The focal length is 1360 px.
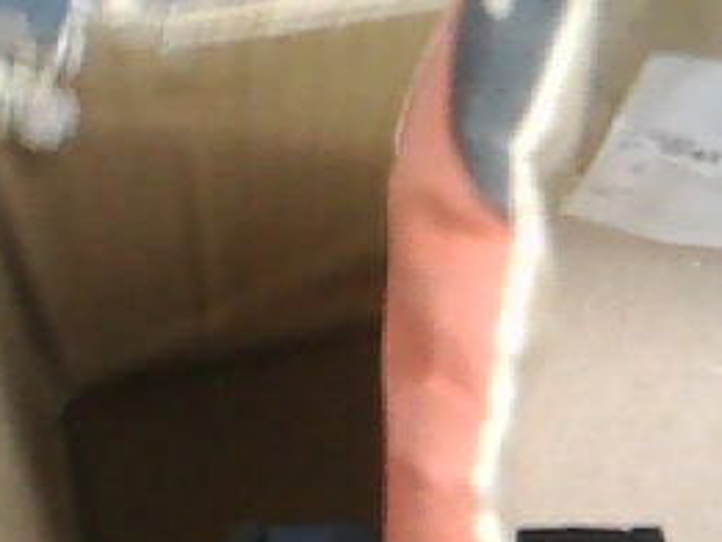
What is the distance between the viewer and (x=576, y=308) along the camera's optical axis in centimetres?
20.1

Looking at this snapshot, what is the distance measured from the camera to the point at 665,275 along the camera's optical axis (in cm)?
19.9

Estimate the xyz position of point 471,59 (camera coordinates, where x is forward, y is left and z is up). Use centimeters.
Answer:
(9.6, -0.8, 1.5)

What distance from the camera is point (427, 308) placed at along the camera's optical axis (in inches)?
3.95

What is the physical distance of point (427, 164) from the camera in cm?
10.1

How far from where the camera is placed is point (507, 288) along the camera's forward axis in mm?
93

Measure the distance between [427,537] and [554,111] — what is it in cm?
3.0

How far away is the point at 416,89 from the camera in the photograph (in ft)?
0.366

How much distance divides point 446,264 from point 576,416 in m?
0.114

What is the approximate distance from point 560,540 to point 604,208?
82 millimetres

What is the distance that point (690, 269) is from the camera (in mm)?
199

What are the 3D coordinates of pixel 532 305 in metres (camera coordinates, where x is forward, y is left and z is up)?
(0.093, -0.012, -0.002)

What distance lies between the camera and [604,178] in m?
0.161

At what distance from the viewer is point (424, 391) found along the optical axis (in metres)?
0.097

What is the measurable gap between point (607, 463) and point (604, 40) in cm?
11.4

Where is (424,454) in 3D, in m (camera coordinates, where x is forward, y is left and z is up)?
(0.094, -0.004, -0.013)
